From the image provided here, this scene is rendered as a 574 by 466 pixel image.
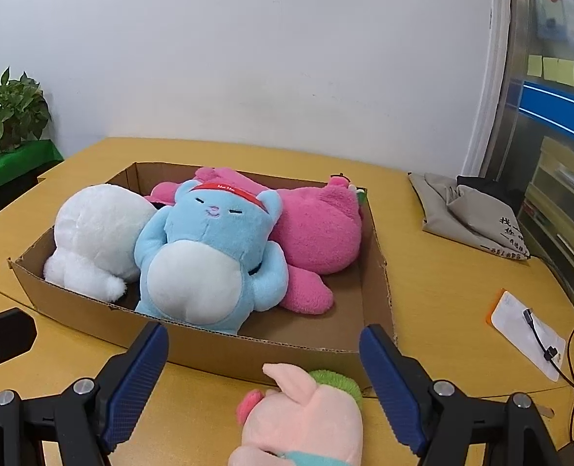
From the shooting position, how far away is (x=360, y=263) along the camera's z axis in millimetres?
454

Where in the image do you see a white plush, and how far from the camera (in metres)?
(95, 233), 0.299 metres

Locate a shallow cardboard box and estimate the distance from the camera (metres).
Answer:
(300, 357), 0.248 metres

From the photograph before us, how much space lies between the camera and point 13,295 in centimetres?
31.5

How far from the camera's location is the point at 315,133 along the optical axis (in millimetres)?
925

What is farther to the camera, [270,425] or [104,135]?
[104,135]

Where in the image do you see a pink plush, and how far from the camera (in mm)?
(320, 233), 397 mm

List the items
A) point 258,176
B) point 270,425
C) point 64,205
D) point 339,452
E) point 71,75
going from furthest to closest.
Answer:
point 71,75 → point 258,176 → point 64,205 → point 270,425 → point 339,452

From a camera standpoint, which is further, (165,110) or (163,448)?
(165,110)

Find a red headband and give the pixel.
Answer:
(227, 188)

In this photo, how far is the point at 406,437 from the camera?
65 mm

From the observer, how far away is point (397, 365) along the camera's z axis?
8.3cm

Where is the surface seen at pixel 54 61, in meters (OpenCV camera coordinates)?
(-0.927, -0.725, 0.799)

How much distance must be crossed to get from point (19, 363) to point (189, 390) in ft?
0.753

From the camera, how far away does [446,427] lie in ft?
0.182

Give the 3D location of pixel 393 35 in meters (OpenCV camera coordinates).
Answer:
(0.330, -0.592, 0.723)

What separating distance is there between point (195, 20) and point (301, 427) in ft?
3.385

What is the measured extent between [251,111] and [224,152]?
0.543ft

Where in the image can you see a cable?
(549, 353)

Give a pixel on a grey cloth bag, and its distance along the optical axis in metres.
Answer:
(471, 211), 0.614 metres

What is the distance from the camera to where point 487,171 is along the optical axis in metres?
0.868

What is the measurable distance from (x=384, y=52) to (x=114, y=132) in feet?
3.260

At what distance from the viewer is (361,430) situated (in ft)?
0.590
